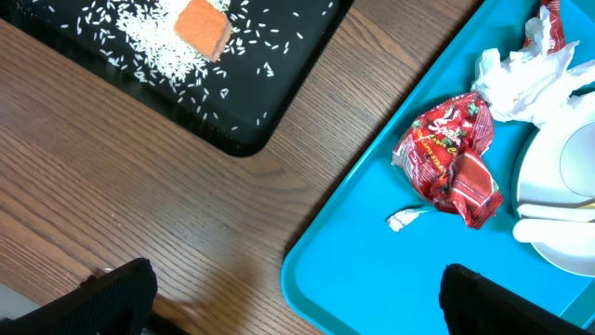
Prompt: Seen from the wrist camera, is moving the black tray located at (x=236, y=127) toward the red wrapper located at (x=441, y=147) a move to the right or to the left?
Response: right

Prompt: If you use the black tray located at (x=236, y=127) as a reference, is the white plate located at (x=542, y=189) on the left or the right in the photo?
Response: right

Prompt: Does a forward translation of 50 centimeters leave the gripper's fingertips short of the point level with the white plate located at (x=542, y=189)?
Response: No.

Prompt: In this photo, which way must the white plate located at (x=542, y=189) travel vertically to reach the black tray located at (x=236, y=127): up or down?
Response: up

